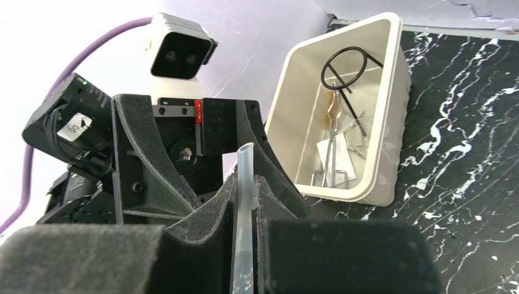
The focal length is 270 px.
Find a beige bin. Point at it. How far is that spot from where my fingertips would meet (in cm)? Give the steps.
Where the fingertips would meet: pixel (245, 181), depth: about 14.9 cm
Beige bin: pixel (294, 128), depth: about 53.3 cm
Ahead = object depth - fingertip depth = 53.3 - 14.9 = 38.4 cm
Right of the fingertips: about 7.7 cm
Down from the fingertips: about -5.9 cm
Total distance = sqrt(ahead^2 + right^2 + down^2) = sqrt(38.4^2 + 7.7^2 + (-5.9)^2) = 39.6 cm
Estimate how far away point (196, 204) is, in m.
0.156
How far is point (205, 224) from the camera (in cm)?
7.9
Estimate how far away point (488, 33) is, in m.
0.422
